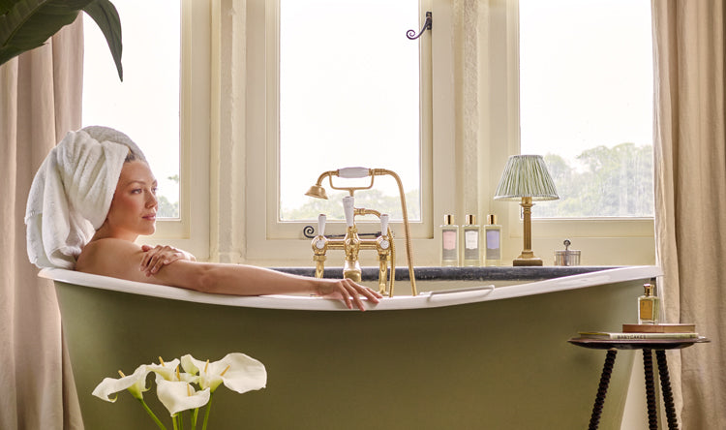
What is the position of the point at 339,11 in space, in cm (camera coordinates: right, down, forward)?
(-10, -85, 263)

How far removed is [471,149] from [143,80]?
1378mm

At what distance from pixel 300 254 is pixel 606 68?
57.2 inches

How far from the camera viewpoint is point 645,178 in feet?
8.30

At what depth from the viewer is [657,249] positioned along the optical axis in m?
2.25

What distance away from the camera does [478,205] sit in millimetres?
2516

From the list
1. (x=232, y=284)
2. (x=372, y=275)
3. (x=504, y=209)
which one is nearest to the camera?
(x=232, y=284)

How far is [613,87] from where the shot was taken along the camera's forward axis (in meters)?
2.57

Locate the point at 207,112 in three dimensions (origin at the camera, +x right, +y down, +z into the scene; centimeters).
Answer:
(-63, -42, 258)

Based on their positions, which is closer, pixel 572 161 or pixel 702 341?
pixel 702 341

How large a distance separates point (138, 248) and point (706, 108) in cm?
199

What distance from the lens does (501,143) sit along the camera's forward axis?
8.43 feet

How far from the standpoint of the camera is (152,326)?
4.74 ft

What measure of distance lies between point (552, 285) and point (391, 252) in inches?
26.1

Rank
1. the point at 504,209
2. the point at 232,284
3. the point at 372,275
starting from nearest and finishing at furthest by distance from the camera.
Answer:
the point at 232,284
the point at 372,275
the point at 504,209

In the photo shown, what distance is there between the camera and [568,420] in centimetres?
154

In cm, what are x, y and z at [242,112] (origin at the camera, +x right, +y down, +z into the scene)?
(-49, -42, 258)

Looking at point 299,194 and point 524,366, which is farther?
point 299,194

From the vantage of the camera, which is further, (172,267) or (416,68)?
(416,68)

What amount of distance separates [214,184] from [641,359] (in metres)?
1.75

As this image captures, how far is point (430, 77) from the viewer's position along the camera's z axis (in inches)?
103

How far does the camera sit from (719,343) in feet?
7.24

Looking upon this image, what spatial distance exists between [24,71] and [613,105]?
2.25 m
